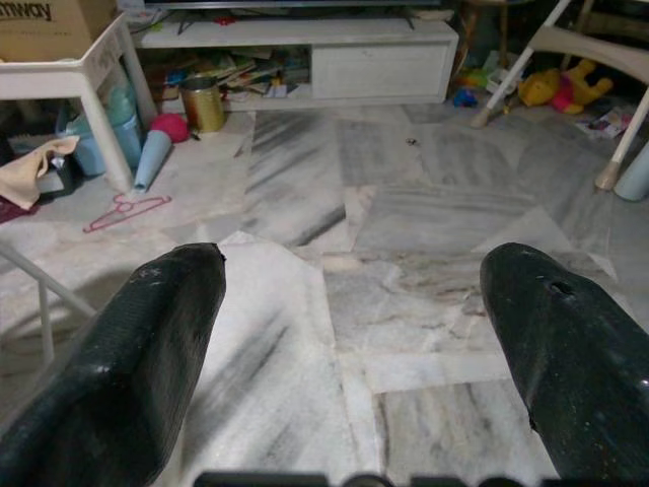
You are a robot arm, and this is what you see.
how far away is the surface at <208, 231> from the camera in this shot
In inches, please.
~44.7 inches.
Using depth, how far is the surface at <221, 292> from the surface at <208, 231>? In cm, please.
~107.6 centimeters.
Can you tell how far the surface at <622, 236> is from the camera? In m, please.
~1.141 meters.
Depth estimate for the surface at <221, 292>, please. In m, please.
~0.102 meters.
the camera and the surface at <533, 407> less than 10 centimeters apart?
Yes.
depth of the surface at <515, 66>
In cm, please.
~144.4 centimeters.
